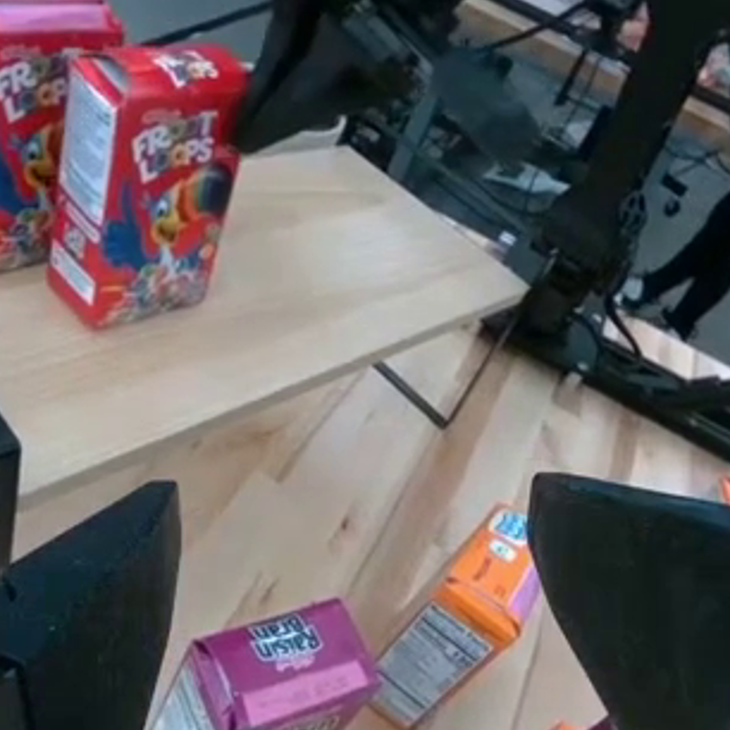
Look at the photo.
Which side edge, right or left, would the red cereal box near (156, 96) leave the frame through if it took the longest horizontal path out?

right

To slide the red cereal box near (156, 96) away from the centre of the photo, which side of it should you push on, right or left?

right

